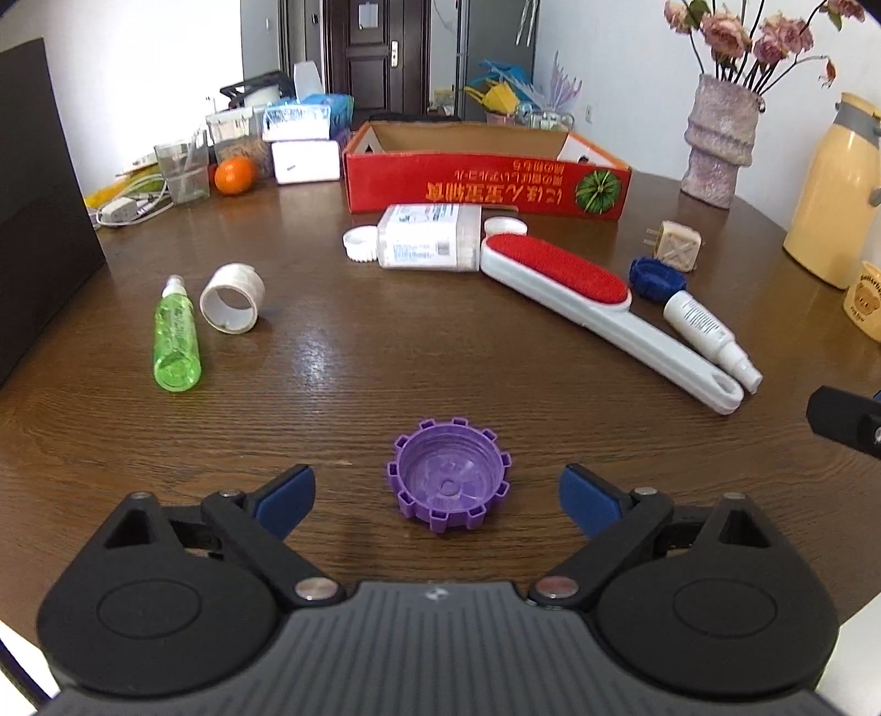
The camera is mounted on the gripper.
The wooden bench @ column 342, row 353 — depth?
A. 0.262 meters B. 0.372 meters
A

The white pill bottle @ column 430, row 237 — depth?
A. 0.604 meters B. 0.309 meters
B

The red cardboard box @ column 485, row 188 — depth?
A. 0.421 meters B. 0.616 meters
A

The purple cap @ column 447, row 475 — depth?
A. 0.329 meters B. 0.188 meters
B

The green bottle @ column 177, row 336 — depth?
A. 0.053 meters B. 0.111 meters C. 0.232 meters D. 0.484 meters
C

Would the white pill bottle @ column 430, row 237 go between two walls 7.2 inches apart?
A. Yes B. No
A

